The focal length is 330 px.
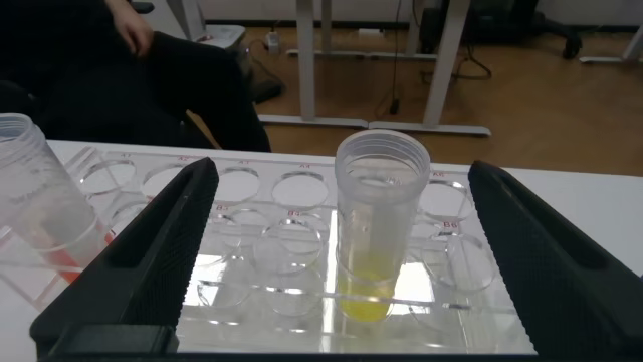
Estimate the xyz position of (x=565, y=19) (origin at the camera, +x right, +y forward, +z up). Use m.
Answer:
(2.007, 2.631, 1.343)

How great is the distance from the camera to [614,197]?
25.6cm

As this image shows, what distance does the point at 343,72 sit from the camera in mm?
2131

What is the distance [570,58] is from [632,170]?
49.45 inches

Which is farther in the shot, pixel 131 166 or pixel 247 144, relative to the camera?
pixel 247 144

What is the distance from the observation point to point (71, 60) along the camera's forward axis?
0.68 m

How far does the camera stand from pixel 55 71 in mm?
638

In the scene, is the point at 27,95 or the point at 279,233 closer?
the point at 279,233

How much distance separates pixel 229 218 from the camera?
6.46 inches

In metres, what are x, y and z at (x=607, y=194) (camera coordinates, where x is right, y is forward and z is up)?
(0.232, 0.259, -0.008)

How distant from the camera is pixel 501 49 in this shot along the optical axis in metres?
2.38

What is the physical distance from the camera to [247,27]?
2.95 m

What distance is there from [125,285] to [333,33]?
294.8 cm

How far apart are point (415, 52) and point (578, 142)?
1230 mm

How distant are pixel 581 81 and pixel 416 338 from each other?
2471 mm

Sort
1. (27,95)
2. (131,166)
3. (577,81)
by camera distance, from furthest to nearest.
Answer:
(577,81) > (27,95) > (131,166)

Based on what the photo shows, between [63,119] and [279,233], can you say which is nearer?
[279,233]

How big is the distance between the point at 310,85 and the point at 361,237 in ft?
4.80

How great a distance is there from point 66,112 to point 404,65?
201.1cm

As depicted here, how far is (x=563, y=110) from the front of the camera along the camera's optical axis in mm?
1734

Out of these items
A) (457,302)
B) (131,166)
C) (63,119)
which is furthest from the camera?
(63,119)

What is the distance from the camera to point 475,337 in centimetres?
17.8

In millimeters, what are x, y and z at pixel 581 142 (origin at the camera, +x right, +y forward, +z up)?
(1232, 1515, 198)
